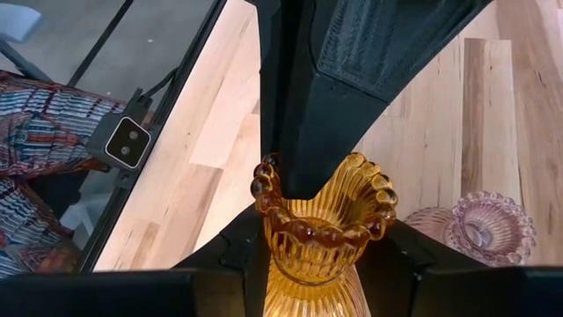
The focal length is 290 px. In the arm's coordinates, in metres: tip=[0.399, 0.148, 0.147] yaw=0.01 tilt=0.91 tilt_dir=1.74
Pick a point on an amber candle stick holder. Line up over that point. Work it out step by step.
Amber candle stick holder: at (321, 229)
Spot straight below the gripper: (314, 209)
Error right in the image: about 0.005 m
Error up in the image: about -0.018 m
Image right, in the arm's axes = (cos(yaw), sin(yaw)) = (cos(0.01), sin(0.01)) = (1.000, 0.010)
Image up, in the arm's axes = (-sin(yaw), cos(yaw)) = (-0.010, 1.000)
Move = error right * image right + error up * image up = 0.005 * (1.000, 0.010) + (-0.018) * (-0.010, 1.000) = (0.005, -0.018) m
Goal = tip + move = (0.399, 0.148) + (0.005, -0.018) = (0.404, 0.130) m
Length of the move = sqrt(0.005^2 + (-0.018)^2) = 0.019 m
Lined up before the move (within 0.02 m)? 0.019 < 0.02, so yes
